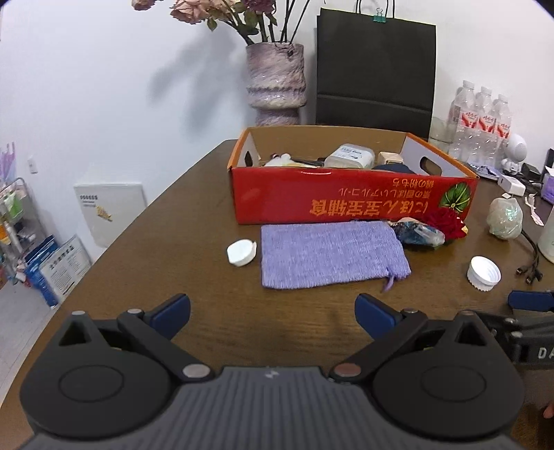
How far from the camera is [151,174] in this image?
0.798m

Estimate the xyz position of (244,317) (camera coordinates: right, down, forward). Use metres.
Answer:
(-0.024, 0.069, 0.200)

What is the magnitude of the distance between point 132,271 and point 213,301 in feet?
0.338

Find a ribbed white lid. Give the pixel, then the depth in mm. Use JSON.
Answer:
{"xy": [484, 273], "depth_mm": 199}

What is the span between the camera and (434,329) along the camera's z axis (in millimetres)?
79

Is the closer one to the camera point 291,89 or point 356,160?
point 356,160

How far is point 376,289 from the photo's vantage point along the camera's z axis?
21.9 cm

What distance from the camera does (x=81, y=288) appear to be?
219 mm

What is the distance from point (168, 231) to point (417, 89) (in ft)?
1.750

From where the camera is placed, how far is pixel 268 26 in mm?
392

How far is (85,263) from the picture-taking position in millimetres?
1137

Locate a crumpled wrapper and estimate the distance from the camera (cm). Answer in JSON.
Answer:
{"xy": [419, 235], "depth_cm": 23.7}

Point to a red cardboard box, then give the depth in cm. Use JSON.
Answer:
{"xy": [353, 204], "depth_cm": 28.9}

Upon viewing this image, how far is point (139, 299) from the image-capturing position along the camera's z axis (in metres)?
0.212

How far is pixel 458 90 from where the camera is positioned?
470 mm

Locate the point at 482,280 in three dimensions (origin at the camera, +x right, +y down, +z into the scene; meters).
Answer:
(0.211, 0.050, 0.196)

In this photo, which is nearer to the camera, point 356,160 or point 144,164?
point 356,160

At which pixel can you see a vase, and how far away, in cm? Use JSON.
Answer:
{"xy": [275, 83], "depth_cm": 46.5}

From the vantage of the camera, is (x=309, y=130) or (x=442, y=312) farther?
(x=309, y=130)

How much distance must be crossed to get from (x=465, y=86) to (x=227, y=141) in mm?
649

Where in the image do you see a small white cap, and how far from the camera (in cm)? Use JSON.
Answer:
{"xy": [241, 253], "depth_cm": 24.9}

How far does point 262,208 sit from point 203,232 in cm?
7.6

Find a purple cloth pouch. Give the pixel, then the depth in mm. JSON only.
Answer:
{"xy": [329, 254], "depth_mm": 251}
